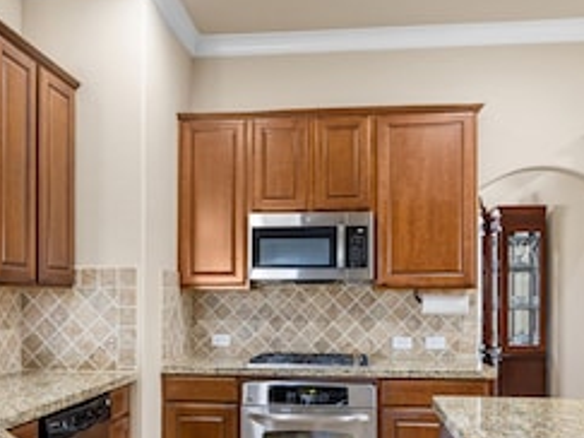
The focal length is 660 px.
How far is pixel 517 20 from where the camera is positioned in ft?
14.0

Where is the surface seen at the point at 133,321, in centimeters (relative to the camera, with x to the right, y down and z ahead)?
(-83, 54, 341)

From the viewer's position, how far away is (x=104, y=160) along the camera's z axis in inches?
139

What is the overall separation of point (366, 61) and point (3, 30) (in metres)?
2.35

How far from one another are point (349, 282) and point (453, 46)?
168 centimetres

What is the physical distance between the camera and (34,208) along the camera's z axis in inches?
120

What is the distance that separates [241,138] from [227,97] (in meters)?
0.53

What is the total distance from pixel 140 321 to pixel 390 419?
1444mm

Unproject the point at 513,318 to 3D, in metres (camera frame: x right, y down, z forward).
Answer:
(2.07, 0.95, 6.14)

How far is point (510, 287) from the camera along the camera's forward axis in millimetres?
6161

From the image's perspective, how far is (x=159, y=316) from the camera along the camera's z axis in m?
3.66

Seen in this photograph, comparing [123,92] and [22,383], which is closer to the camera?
[22,383]

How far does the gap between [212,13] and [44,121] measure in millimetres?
1449

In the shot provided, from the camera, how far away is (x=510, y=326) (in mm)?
6133

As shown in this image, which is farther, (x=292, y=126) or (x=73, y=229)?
(x=292, y=126)

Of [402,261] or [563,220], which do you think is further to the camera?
[563,220]

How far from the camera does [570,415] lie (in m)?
2.16

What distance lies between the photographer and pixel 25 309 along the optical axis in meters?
3.49

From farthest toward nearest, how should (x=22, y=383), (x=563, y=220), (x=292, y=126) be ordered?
(x=563, y=220), (x=292, y=126), (x=22, y=383)

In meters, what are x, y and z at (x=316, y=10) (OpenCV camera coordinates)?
(0.14, -1.23, 4.15)

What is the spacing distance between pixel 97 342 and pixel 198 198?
1.13 m

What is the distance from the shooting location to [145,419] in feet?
11.2

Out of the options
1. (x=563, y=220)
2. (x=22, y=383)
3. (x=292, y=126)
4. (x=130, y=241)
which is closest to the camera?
(x=22, y=383)
